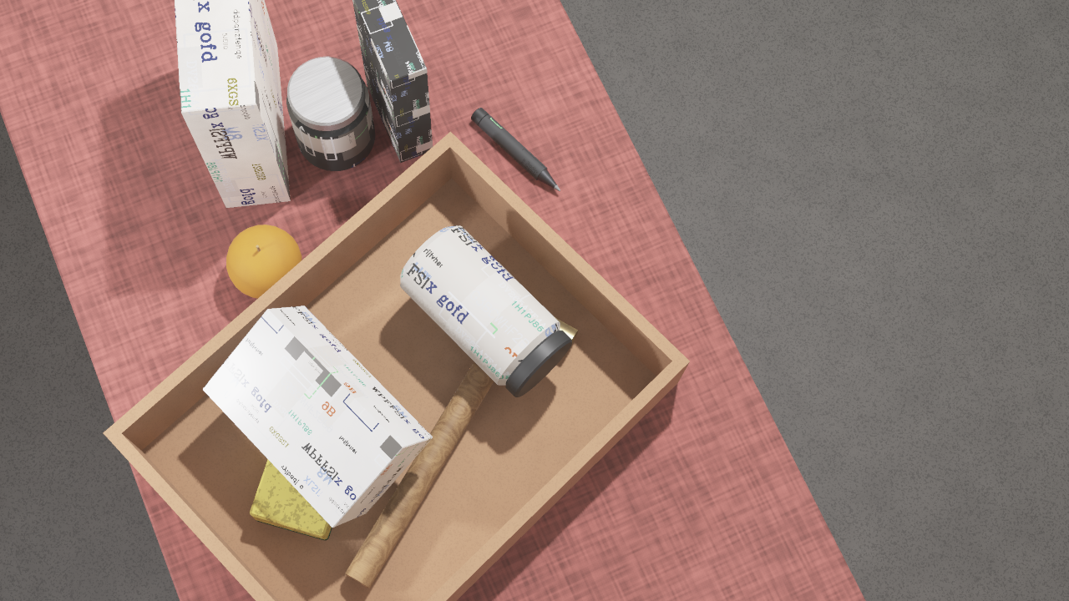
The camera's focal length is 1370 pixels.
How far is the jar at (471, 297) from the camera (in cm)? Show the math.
Actual size ~ 15.5 cm
Edges: (420, 246), (548, 373)
Apparent size = sqrt((548 - 420)**2 + (373 - 246)**2) = 180 px
Distance = focal length * actual size / apparent size = 1370 * 15.5 / 180 = 118.0 cm
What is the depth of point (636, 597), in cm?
119.7
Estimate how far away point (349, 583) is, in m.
1.19
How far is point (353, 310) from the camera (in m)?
1.26
